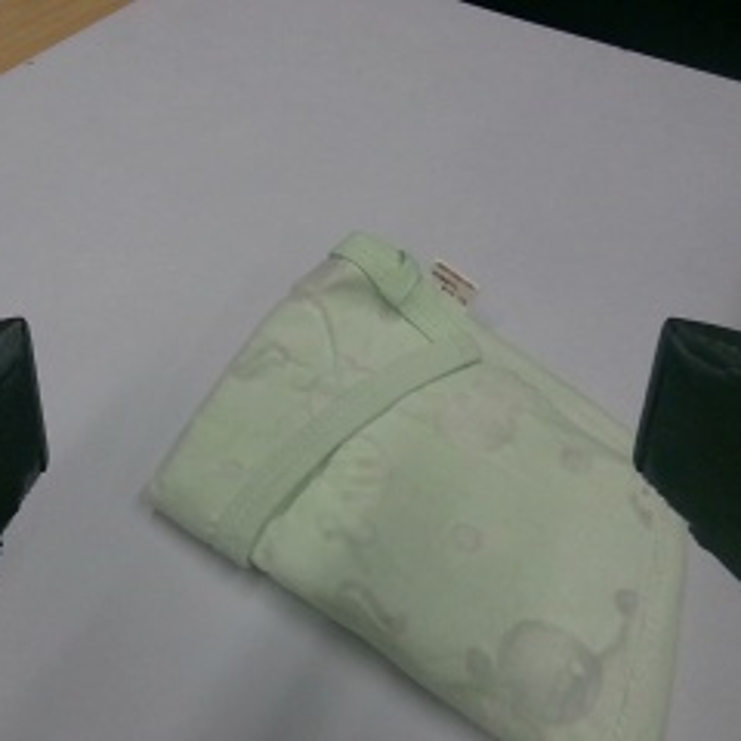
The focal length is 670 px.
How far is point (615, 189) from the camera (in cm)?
29.5
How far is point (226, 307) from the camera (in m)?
0.245
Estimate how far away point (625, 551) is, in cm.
17.7
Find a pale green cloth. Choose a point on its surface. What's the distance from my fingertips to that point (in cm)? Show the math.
Where the fingertips would meet: at (350, 382), depth: about 11.2 cm
Pale green cloth: at (396, 470), depth: about 18.9 cm
Forward = object depth - fingertip depth = 18.9 - 11.2 = 7.7 cm
Right of the fingertips: about 2.0 cm
Down from the fingertips: about 2.6 cm
Straight-line distance = sqrt(forward^2 + right^2 + down^2) = sqrt(7.7^2 + 2.0^2 + 2.6^2) = 8.4 cm
